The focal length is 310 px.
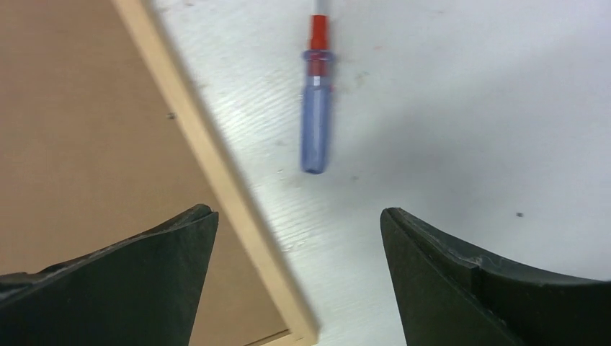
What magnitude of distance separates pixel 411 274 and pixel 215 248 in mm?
171

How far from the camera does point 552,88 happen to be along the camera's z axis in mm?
205

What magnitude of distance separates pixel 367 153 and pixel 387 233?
9.2 centimetres

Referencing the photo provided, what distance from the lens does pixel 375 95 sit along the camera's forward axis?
21.7cm

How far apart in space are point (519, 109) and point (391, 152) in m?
0.09

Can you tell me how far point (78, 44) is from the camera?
0.746 feet

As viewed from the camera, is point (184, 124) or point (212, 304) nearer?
point (184, 124)

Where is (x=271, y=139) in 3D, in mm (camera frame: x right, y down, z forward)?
(-23, -24, 229)

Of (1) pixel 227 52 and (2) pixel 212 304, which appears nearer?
(1) pixel 227 52

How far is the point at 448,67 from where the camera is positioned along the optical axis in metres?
0.21

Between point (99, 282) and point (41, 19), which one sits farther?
point (41, 19)

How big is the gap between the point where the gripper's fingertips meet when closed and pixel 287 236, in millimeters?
96

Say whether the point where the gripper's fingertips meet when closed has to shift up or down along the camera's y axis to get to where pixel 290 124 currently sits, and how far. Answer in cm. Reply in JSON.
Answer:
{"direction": "up", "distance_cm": 5.3}

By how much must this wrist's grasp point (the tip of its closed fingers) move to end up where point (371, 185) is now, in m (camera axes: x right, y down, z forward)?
(0.053, -0.009, 0.078)

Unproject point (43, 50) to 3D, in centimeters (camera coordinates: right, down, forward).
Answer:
(-19.4, -9.1, 23.0)

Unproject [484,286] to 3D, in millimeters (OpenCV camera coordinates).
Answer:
(40, 25, 67)

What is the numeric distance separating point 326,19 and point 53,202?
25.4 centimetres

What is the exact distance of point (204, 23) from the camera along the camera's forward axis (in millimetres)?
220

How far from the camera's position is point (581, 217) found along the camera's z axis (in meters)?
0.22

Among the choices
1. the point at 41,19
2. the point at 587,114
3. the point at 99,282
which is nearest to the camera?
the point at 99,282

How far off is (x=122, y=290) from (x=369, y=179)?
180 mm

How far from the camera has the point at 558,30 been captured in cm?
19.9

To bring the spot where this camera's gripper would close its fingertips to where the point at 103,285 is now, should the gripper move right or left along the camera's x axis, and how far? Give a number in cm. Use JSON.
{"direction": "left", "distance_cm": 4.0}

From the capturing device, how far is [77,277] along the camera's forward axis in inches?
2.47

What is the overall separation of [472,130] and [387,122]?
0.06 meters

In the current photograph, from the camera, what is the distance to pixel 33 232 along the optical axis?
0.26 m

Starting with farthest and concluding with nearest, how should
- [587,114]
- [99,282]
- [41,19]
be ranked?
[41,19], [587,114], [99,282]
